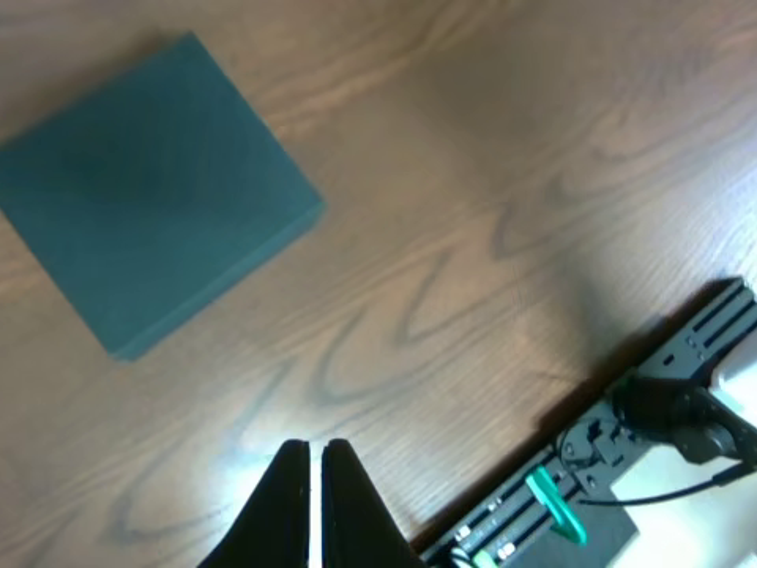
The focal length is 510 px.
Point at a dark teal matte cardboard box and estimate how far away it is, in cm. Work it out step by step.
Location: (153, 194)
Edge pixels: (45, 267), (253, 111)
Span in pixels = √((253 - 45)² + (267 - 111)²) = 260 px
True span ≈ 19.9 cm
Depth = focal length · true span / span in pixels = 510 · 19.9 / 260 = 39.0 cm
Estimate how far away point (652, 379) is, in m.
0.481
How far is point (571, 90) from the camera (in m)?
0.573
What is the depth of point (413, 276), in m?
0.508
